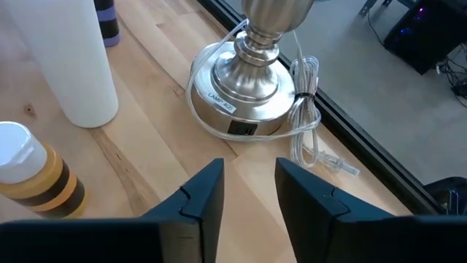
Which is nearer to the fingertips of the gripper, the brown-striped bottle @ (x=33, y=179) or the white bottle @ (x=73, y=66)?
=> brown-striped bottle
